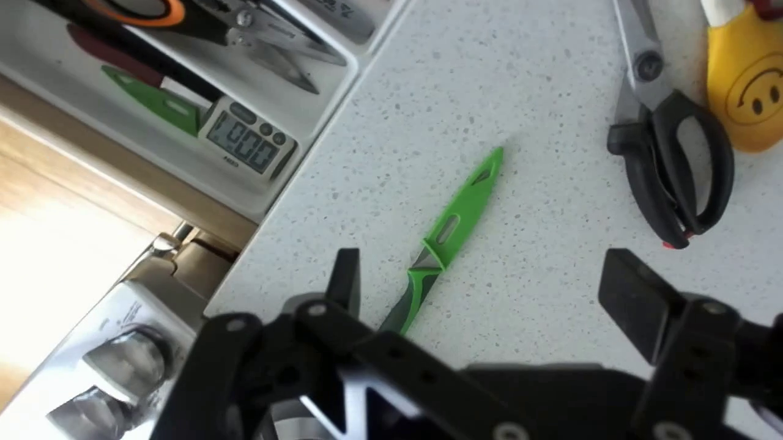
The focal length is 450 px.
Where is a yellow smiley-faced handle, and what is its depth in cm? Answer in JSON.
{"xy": [746, 41], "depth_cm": 28.9}
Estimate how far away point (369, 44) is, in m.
0.413
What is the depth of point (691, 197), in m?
0.329
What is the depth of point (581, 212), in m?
0.349
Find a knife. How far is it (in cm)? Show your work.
Location: (444, 240)
Opposite edges: (430, 231), (458, 250)
Span in pixels = √((458 - 430)² + (250 - 231)²) = 34 px
True span ≈ 2.7 cm
Depth = focal length · true span / span in pixels = 450 · 2.7 / 34 = 35.7 cm
